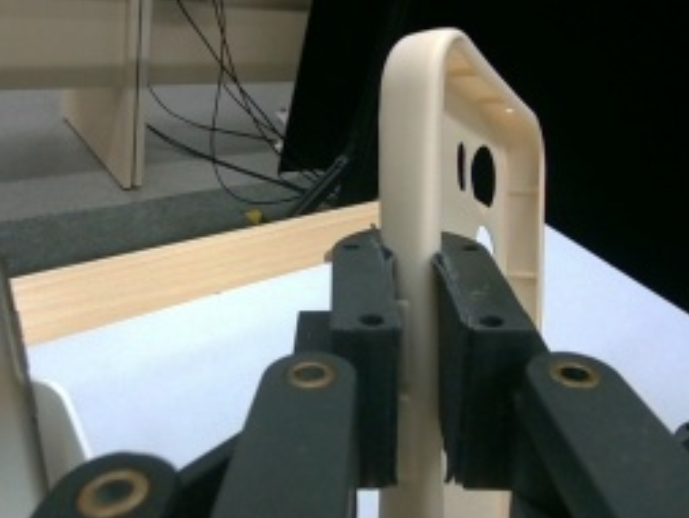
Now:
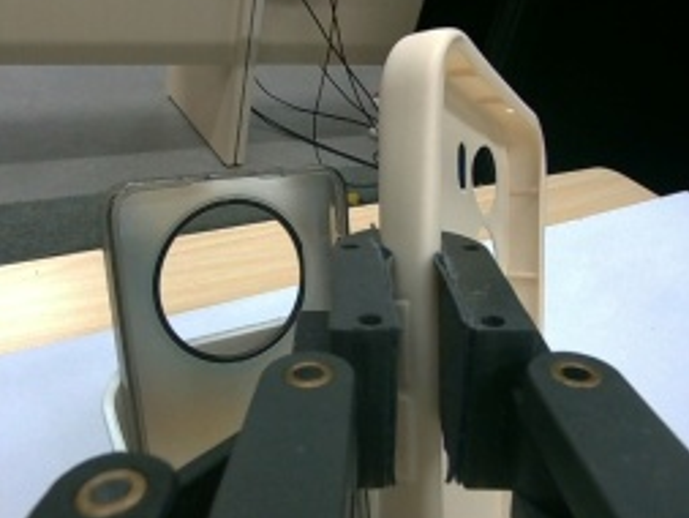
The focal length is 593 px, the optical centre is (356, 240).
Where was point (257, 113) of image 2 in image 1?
[157, 133]
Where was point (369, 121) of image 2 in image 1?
[277, 136]
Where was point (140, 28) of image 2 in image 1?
[18, 52]
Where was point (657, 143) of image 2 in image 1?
hidden
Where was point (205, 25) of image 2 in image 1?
[89, 48]
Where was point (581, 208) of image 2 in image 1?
hidden
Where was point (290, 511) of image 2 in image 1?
on the gripper
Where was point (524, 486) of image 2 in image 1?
on the gripper
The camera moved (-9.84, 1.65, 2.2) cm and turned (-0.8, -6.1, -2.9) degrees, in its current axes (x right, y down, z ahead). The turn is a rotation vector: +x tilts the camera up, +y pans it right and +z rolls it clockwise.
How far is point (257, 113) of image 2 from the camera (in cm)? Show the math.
Same point in image 1: (157, 133)
Lens distortion: small
Corrected for the turn = (157, 133) rotated by (0.8, 6.1, 2.9) degrees = (230, 120)
Parallax in x = 230 - 257 = -27 px
Pixels from centre = 230 - 356 = -126 px
Depth = (focal length · move right - pixels from centre · move ahead) / parallax = (593 · (-9.84) - (-126) · 2.2) / (-27) = (-5835.12 - (-277.2)) / (-27) = -5557.92 / (-27) = 205.8 cm
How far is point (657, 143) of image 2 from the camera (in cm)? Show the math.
Same point in image 1: hidden, so can't triangulate
Estimated depth ≈ 118.7 cm
